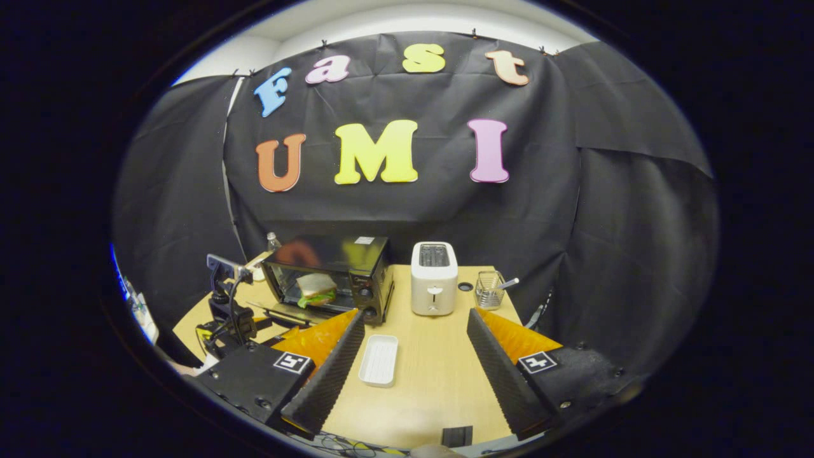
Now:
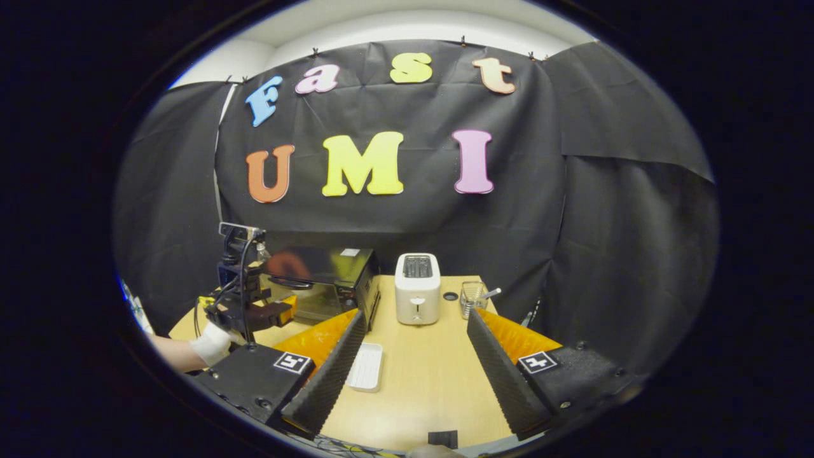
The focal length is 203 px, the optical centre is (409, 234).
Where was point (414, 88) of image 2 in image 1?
[428, 78]
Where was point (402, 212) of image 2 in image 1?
[416, 201]
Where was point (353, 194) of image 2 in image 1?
[367, 182]
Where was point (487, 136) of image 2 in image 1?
[502, 126]
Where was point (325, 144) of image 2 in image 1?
[338, 132]
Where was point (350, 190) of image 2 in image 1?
[363, 178]
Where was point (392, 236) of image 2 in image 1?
[406, 225]
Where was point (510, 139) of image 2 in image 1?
[525, 130]
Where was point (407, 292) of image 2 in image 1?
[424, 282]
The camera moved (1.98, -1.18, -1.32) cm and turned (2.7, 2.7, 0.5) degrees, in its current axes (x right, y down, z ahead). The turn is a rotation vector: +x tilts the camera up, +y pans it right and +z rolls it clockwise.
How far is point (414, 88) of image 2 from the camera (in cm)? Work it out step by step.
Match in image 1: (428, 78)
Lens distortion: too large to triangulate
Depth by eye ≈ 64.7 cm
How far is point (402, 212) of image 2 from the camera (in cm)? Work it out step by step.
Match in image 1: (416, 201)
Lens distortion: small
With the camera's turn undone = (416, 201) rotated by (-2.7, -2.7, -0.5) degrees = (406, 211)
Disparity in x = 406 − 402 = 4 px, too small to triangulate
Depth by eye ≈ 79.3 cm
